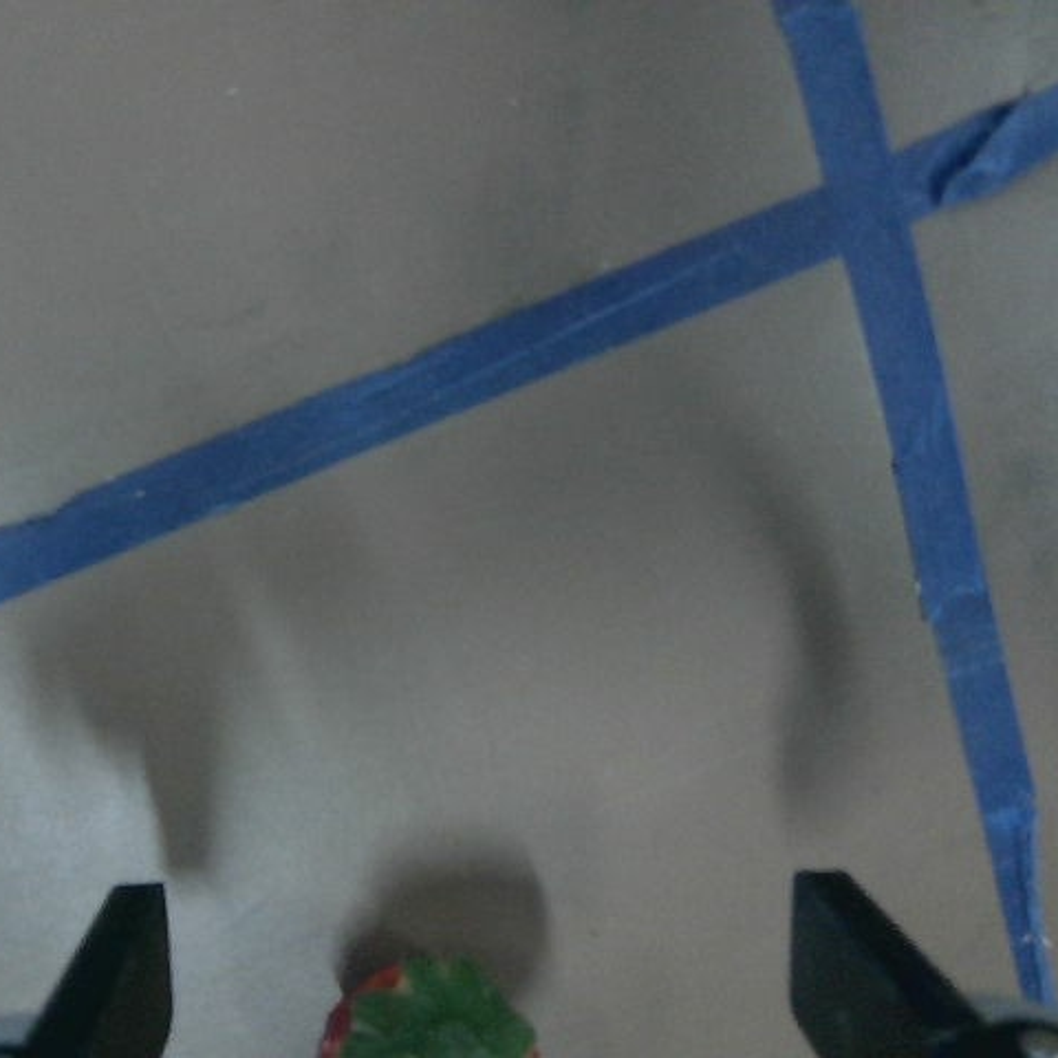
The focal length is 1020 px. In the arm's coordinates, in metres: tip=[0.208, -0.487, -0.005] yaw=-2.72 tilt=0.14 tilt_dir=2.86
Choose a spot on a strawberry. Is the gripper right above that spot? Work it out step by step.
Strawberry: at (428, 1008)
Spot straight below the gripper: (472, 901)
Gap right in the picture ≈ -0.009 m
Gap up in the picture ≈ -0.009 m
Picture right, in the arm's axes = (cos(yaw), sin(yaw)) = (cos(-2.72), sin(-2.72)) = (-0.912, -0.409)
Picture up, in the arm's axes = (-sin(yaw), cos(yaw)) = (0.409, -0.912)
Move = gap right * picture right + gap up * picture up = -0.009 * (-0.912, -0.409) + (-0.009) * (0.409, -0.912) = (0.005, 0.012) m
New position = tip + move = (0.208, -0.487) + (0.005, 0.012) = (0.213, -0.475) m
Distance to move = sqrt(0.005^2 + 0.012^2) = 0.013 m
Lined up (within 0.02 m)? 0.013 < 0.02, so yes
